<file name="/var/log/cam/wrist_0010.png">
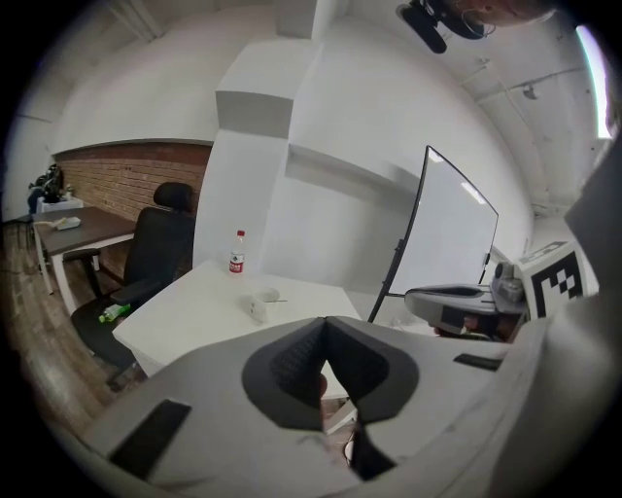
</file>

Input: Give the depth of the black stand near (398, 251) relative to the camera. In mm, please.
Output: 695
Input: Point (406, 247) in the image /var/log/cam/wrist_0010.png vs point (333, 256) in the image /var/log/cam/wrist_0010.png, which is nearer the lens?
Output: point (406, 247) in the image /var/log/cam/wrist_0010.png
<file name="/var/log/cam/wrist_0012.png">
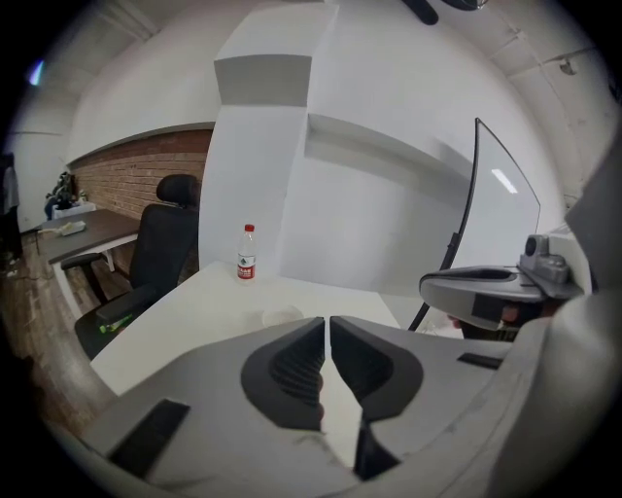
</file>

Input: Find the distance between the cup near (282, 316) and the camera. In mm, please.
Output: 336
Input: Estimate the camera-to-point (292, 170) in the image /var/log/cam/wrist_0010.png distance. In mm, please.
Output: 817
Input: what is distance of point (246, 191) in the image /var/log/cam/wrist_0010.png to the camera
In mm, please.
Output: 649
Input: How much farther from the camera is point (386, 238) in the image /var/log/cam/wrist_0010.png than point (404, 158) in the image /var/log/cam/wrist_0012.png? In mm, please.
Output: 370
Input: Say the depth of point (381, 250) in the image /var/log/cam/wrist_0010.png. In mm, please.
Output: 1023
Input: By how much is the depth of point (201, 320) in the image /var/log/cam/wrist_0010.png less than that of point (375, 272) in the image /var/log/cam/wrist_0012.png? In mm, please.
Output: 483
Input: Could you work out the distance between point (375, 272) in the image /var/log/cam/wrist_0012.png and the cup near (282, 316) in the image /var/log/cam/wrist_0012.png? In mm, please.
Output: 649
